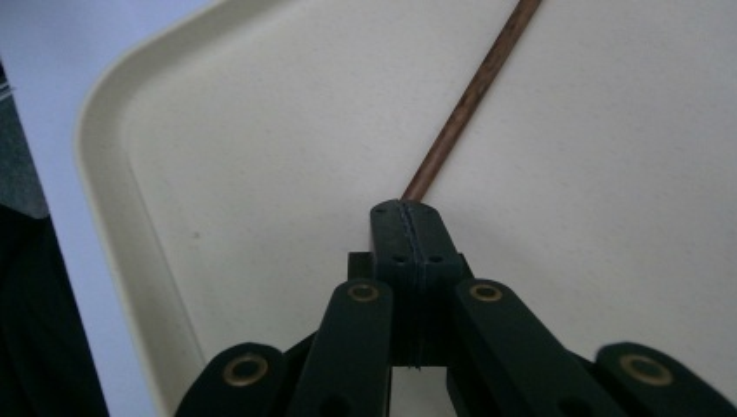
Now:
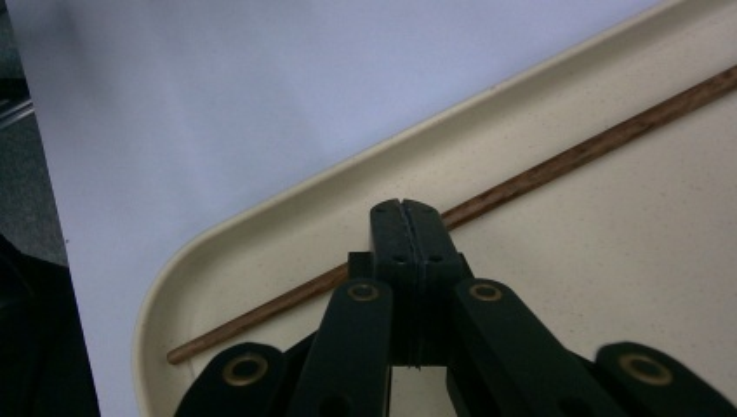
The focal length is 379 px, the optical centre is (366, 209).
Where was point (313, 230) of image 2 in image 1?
[233, 51]
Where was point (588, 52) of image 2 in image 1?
out of view
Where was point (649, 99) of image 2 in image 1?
out of view
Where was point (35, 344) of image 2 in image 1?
[0, 252]
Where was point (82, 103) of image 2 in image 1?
out of view
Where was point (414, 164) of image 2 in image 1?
out of view
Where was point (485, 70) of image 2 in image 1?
out of view
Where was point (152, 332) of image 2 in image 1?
[92, 132]
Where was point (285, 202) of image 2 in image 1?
[204, 21]
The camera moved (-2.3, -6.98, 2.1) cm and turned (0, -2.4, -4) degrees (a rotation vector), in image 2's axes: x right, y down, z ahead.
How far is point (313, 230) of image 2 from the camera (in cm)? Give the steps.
Match in image 1: (233, 51)
Lens distortion: small
Corrected for the turn = (233, 51) rotated by (0, 2.4, 4) degrees = (262, 45)
Shift in y = 45 - 230 = -185 px
Pixels from centre = 45 - 209 = -164 px
Depth = (focal length · move down - pixels from centre · move ahead) / shift = (379 · (-6.98) - (-164) · 2.1) / (-185) = (-2645.42 - (-344.4)) / (-185) = -2301.02 / (-185) = 12.4 cm
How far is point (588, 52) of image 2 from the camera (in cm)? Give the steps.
Match in image 1: out of view, so can't triangulate
Depth by eye ≈ 11.8 cm
